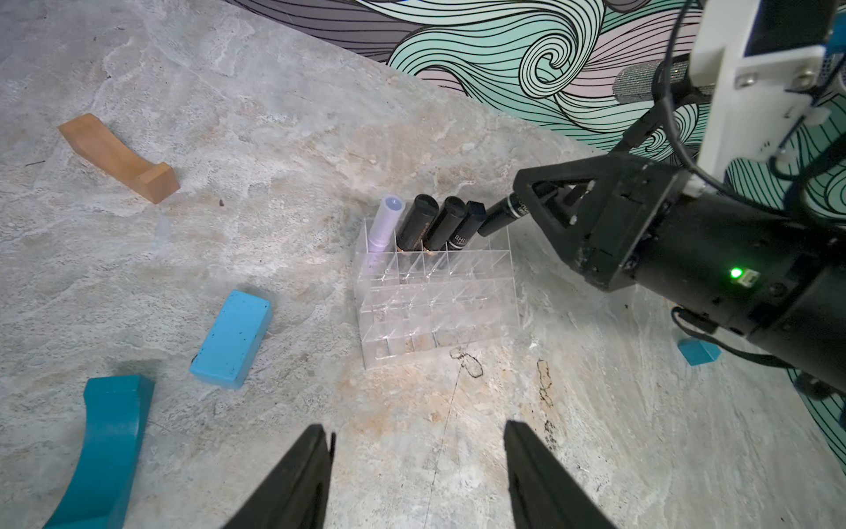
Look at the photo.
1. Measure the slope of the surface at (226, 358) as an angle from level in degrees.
1 deg
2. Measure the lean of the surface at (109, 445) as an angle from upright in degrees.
81 deg
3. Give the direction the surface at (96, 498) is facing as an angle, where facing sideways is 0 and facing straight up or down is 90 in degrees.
54 deg
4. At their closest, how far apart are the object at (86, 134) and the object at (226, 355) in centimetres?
11.0 centimeters
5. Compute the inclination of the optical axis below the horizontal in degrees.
52 deg
